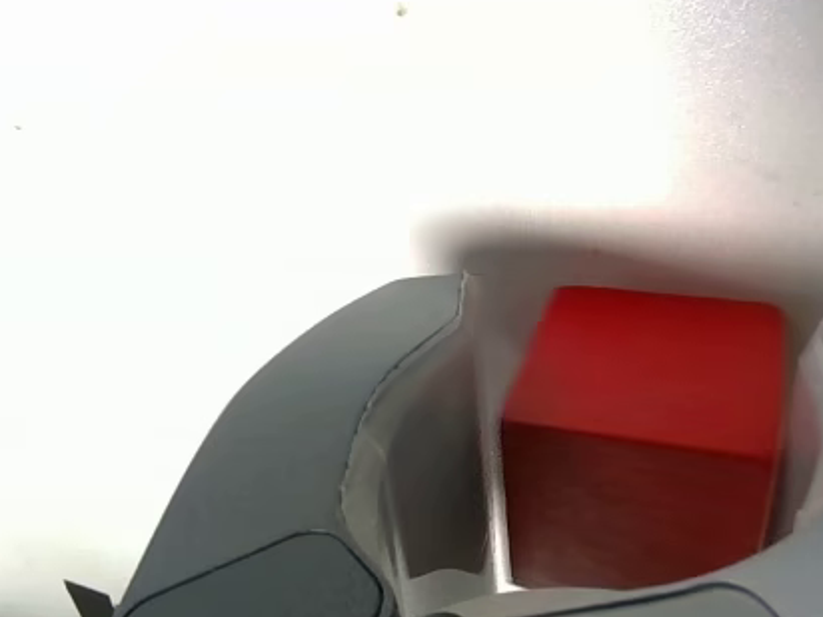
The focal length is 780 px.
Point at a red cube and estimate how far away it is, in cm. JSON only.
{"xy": [644, 408], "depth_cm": 11.3}
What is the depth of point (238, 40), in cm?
13.6
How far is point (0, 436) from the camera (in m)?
0.242
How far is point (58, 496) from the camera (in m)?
0.252
